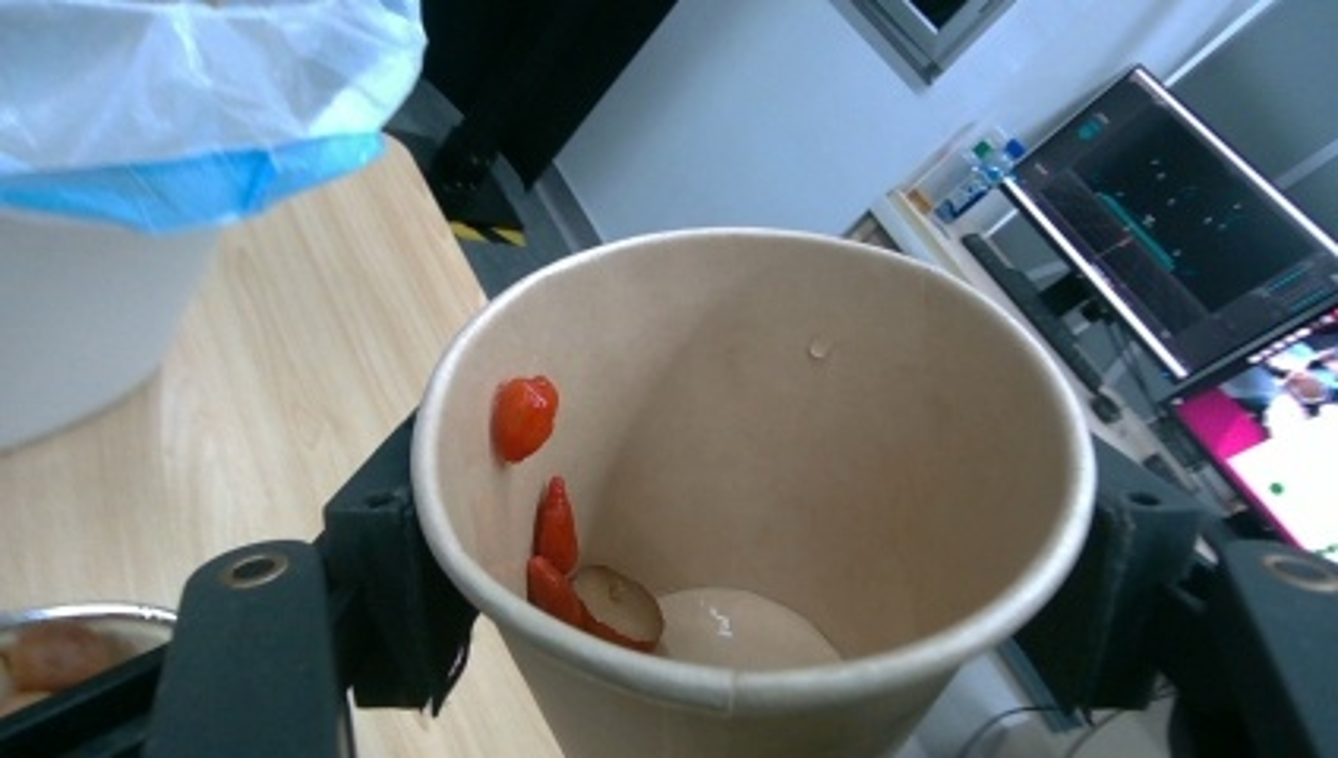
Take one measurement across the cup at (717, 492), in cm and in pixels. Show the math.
Real size ~ 6.6 cm
Edge pixels: (414, 492), (1090, 492)
Size in pixels = 1090 - 414 = 676 px
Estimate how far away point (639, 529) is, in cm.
14.1
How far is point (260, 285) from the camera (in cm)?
44.5
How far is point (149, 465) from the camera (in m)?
0.339
